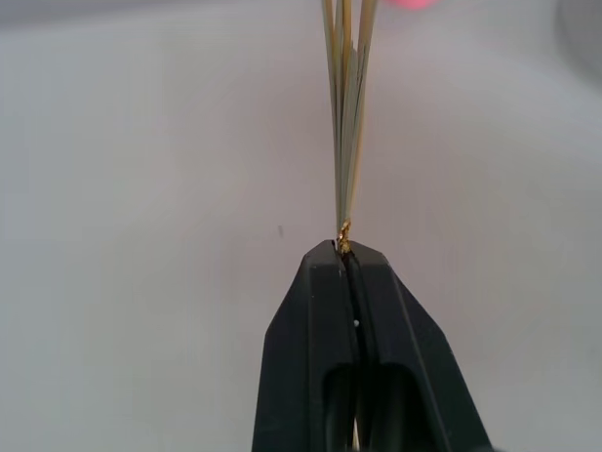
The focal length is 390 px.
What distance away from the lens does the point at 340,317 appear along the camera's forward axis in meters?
0.067

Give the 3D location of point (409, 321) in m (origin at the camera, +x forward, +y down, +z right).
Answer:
(0.066, 0.017, 0.019)

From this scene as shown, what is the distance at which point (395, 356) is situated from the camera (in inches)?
2.35

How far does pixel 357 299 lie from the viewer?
2.77 inches

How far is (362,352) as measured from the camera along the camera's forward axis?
0.064 metres

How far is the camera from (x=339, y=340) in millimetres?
63

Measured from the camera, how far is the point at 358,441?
6.7 centimetres

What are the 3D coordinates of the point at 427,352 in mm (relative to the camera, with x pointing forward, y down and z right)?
(62, 21, 21)

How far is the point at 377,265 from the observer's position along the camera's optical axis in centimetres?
7.8

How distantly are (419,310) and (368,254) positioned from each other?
0.058ft

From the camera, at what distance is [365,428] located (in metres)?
0.066

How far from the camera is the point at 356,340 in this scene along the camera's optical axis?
65 mm

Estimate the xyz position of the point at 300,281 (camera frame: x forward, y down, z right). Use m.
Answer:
(0.077, 0.011, 0.000)
